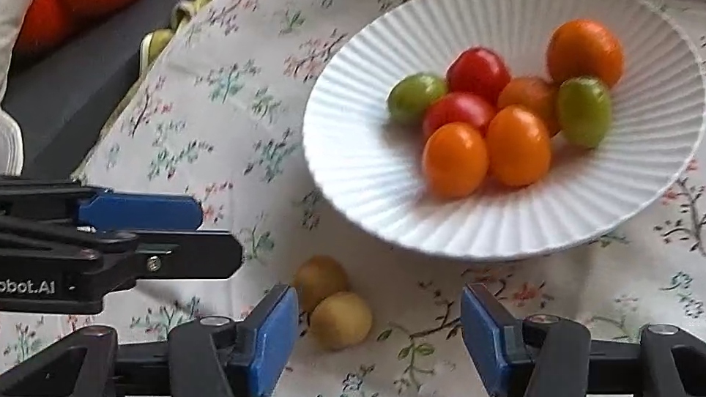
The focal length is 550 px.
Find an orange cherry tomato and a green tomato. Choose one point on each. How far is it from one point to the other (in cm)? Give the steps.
Orange cherry tomato: pixel (452, 152), depth ≈ 24.3 cm
Green tomato: pixel (583, 99), depth ≈ 24.5 cm
Gap across the image ≈ 6.9 cm
Depth gap = 24.5 − 24.3 = 0.2 cm
Distance = √(gap across the image² + depth gap²) = √(6.9² + 0.2²) = 6.9 cm
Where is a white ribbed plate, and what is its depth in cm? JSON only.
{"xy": [363, 162], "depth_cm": 28.0}
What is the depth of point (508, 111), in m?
0.253
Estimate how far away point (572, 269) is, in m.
0.230
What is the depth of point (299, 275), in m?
0.255
